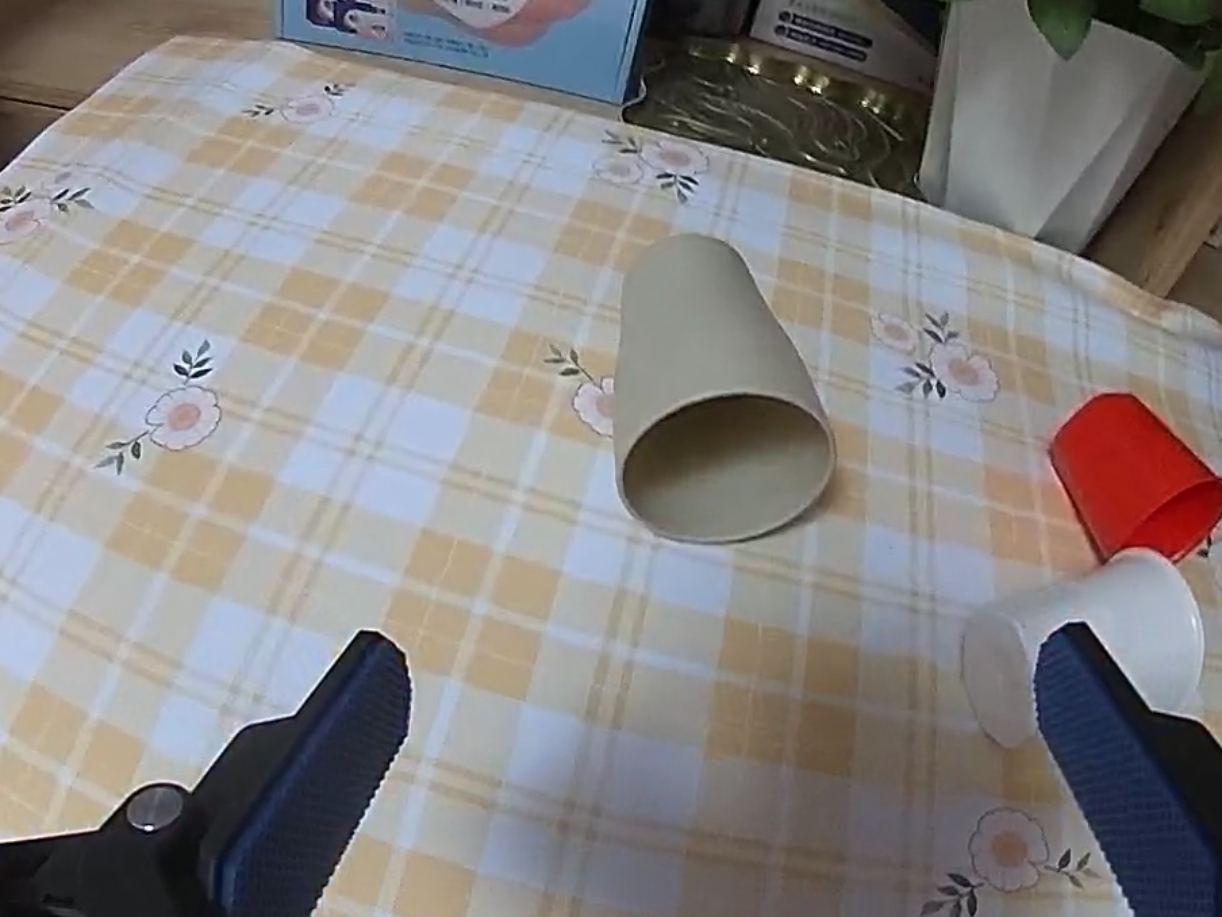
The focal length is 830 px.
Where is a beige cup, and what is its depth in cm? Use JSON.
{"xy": [719, 426], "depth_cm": 31.5}
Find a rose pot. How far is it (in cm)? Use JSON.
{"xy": [1034, 139], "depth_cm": 43.6}
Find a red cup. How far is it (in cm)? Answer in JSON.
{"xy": [1140, 487], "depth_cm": 30.1}
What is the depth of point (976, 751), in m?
0.259
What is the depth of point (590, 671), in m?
0.248
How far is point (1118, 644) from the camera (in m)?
0.237
